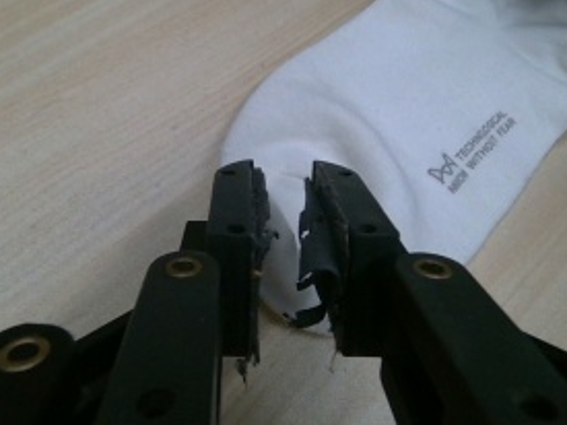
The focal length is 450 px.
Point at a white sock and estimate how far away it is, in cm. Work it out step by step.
Location: (431, 100)
Endpoints: (321, 42), (503, 213)
Size in the image = √((503 − 321)² + (213 − 42)²) = 250 px
Actual size ≈ 8.1 cm
Depth = focal length × actual size / size in the image = 450 × 8.1 / 250 = 14.6 cm
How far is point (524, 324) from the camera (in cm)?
12.4
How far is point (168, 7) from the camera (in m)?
0.154
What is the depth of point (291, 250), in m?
0.093
